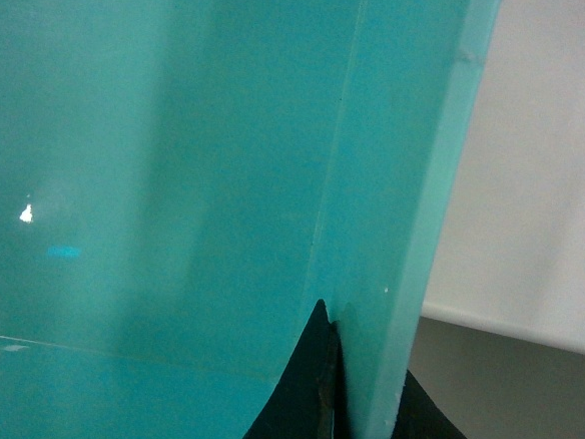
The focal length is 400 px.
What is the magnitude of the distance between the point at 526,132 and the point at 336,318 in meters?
0.171

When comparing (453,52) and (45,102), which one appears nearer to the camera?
(453,52)

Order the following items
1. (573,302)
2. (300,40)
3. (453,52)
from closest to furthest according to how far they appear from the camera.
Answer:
(453,52) < (300,40) < (573,302)

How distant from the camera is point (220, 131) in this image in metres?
0.155

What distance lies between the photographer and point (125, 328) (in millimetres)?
165

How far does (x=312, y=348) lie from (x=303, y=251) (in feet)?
0.269

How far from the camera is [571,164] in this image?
20.6 cm

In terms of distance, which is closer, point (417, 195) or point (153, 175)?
point (417, 195)

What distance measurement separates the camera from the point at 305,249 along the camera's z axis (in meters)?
0.159

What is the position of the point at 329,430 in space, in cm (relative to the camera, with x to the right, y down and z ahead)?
(0.6, 3.2, 6.1)

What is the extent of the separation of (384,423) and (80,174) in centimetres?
14.5

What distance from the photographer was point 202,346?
0.540 feet

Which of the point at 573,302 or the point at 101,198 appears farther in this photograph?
the point at 573,302

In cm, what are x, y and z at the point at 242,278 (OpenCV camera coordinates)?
(-2.0, 2.4, 16.1)

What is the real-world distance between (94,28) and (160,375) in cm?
13.9

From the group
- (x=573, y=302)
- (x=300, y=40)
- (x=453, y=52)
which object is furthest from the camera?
(x=573, y=302)

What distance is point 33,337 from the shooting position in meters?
0.167

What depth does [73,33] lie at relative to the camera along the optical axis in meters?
0.153

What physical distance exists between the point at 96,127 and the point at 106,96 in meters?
0.013

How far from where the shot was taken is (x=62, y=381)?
0.168 m

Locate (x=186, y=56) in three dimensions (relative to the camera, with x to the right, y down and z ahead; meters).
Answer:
(-0.040, -0.062, 0.153)

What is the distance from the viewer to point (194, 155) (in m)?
0.157

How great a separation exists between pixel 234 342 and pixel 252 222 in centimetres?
5.0
